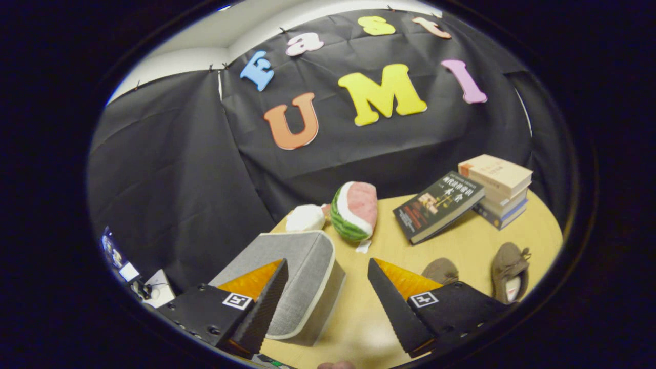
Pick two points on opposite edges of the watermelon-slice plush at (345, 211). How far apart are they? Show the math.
True span: about 14.3 cm
Endpoints: (329, 211), (376, 211)
Span in the image = 376 - 329 = 47 px
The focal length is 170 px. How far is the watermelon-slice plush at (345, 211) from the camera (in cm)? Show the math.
Depth = focal length * true span / span in the image = 170 * 14.3 / 47 = 51.7 cm
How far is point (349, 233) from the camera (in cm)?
44.3
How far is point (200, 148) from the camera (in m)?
0.726
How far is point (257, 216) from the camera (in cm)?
100.5
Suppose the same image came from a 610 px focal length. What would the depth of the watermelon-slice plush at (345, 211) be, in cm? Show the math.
Depth = focal length * true span / span in the image = 610 * 14.3 / 47 = 185.6 cm
